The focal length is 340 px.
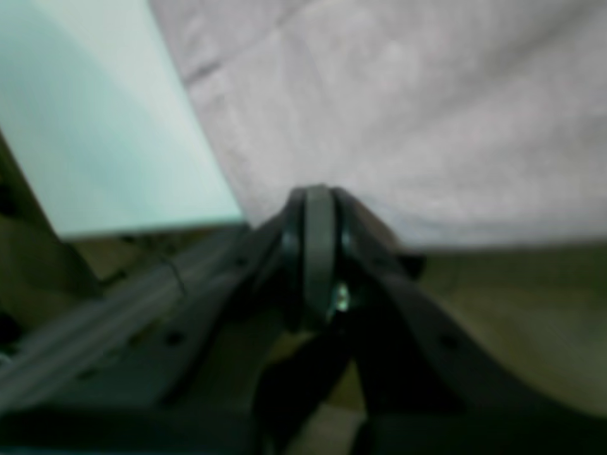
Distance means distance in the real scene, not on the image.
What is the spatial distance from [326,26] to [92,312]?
501 millimetres

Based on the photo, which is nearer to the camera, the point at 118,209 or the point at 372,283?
the point at 372,283

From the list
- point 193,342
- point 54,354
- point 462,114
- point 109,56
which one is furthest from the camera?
point 54,354

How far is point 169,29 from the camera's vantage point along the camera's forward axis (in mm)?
119

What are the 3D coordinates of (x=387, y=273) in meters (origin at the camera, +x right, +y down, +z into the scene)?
(0.020, 0.011, 0.081)

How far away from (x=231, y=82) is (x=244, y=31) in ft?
0.053

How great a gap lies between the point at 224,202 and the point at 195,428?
108 mm

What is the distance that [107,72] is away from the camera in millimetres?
144

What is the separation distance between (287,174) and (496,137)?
0.210ft

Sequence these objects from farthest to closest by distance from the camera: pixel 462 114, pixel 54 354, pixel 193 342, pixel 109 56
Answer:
pixel 54 354
pixel 109 56
pixel 462 114
pixel 193 342

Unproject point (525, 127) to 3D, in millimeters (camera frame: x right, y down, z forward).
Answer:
(53, -24, 81)

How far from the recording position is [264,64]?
0.349ft

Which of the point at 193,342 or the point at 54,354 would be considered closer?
the point at 193,342

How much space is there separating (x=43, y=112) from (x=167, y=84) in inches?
3.97

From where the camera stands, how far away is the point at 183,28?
0.115 metres

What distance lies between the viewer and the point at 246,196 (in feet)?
0.433

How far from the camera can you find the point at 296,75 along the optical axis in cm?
10.3

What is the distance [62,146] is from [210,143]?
0.361 ft

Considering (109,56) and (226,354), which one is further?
(109,56)

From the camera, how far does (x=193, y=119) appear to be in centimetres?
13.0

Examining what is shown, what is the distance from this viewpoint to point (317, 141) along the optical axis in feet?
0.357

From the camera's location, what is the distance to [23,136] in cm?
20.5

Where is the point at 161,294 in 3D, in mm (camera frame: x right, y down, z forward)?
(-226, 107, 554)
